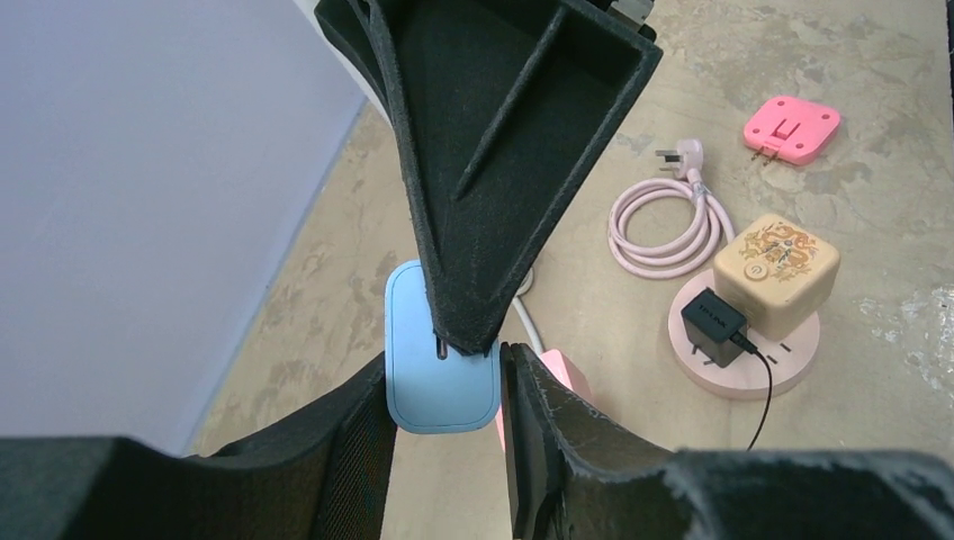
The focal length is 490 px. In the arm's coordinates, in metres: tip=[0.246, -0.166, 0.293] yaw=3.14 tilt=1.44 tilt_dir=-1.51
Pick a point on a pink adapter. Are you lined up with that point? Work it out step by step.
Pink adapter: at (793, 126)
Spot straight below the gripper: (458, 353)
Error right in the picture ≈ 0.187 m
Error up in the picture ≈ 0.280 m
Picture right, in the arm's axes = (cos(yaw), sin(yaw)) = (cos(3.14), sin(3.14)) = (-1.000, 0.002)
Picture up, in the arm's axes = (-sin(yaw), cos(yaw)) = (-0.002, -1.000)
Move = error right × picture right + error up × picture up = 0.187 × (-1.000, 0.002) + 0.280 × (-0.002, -1.000) = (-0.188, -0.280) m
Target = tip + move = (0.246, -0.166) + (-0.188, -0.280) = (0.058, -0.446) m
Distance to move = √((-0.188)² + (-0.280)²) = 0.337 m
Lined up (within 0.02 m)? 0.337 ≥ 0.02, so no
